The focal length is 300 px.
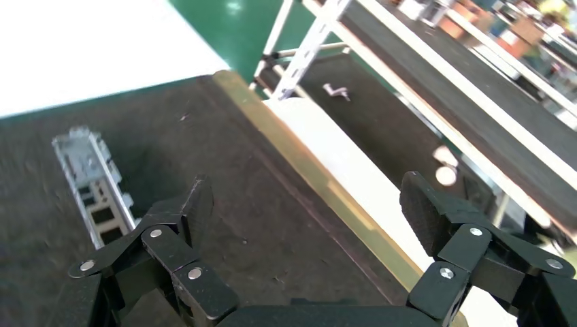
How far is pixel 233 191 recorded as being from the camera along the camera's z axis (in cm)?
29.8

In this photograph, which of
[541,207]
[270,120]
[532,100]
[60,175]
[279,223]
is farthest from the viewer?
[532,100]

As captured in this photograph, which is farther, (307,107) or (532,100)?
(532,100)

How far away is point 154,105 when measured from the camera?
1.042 ft

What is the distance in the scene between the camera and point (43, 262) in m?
0.200

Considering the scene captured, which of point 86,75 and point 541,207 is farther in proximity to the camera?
point 541,207

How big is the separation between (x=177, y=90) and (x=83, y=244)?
196 mm

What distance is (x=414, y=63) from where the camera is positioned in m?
0.817

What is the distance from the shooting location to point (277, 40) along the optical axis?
1.088m

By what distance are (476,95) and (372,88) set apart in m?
0.740

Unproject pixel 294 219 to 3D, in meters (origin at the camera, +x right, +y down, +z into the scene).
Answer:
(0.006, 0.055, 0.309)

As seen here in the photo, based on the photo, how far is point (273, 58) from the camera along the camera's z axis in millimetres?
1117

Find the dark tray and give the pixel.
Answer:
[224,170]

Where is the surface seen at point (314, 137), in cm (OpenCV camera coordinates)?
(4.0, -4.8, 47.4)

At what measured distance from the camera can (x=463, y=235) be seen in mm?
102

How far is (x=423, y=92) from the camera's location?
2.631 ft

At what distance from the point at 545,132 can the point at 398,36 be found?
0.619 metres

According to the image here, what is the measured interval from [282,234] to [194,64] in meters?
0.390
